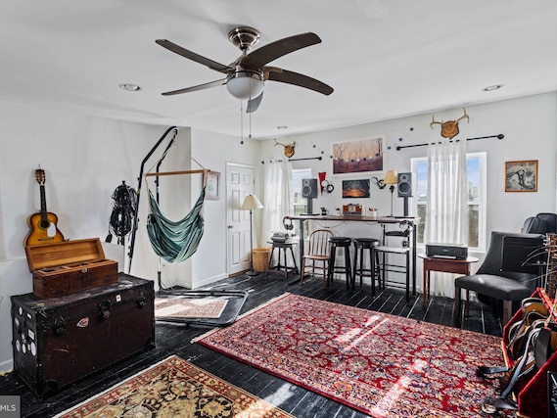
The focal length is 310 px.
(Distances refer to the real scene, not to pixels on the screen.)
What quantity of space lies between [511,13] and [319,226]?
3.85 m

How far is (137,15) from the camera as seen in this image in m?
1.76

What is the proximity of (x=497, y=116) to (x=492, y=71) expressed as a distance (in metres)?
1.30

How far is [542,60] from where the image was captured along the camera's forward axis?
2647 mm

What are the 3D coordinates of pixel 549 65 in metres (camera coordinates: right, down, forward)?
(2.34, -1.24, 2.76)

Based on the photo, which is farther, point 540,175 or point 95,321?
point 540,175

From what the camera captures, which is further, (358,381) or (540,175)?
(540,175)

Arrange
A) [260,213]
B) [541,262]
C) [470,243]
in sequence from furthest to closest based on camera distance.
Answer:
1. [260,213]
2. [470,243]
3. [541,262]

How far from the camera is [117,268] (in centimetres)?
295

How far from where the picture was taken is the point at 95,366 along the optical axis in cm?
238

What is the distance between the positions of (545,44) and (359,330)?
2.84 m

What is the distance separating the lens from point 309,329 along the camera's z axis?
322 cm

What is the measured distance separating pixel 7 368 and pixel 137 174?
8.73ft

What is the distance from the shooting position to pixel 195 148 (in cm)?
470

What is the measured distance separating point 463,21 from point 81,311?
3340 mm

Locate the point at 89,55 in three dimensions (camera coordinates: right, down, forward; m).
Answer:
(-1.41, -1.14, 2.22)

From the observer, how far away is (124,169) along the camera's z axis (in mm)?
4217

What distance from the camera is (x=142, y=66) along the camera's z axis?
2.45m

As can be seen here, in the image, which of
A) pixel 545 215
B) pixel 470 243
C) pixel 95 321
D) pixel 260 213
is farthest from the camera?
pixel 260 213

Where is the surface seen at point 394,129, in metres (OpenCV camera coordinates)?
(1.71, -1.17, 4.61)

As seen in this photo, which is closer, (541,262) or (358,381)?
(358,381)

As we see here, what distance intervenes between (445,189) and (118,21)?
406 cm

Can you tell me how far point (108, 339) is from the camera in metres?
2.47
